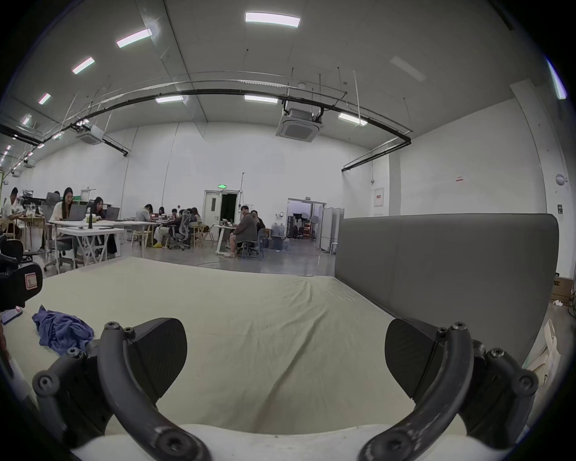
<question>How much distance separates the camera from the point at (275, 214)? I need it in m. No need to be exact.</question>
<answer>7.4m</answer>
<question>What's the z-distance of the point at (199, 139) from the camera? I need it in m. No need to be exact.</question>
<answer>6.5m</answer>
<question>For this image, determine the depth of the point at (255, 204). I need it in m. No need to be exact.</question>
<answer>7.2m</answer>
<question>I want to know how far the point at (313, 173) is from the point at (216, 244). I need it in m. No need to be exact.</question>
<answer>5.1m</answer>
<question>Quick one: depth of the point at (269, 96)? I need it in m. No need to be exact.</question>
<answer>3.3m</answer>
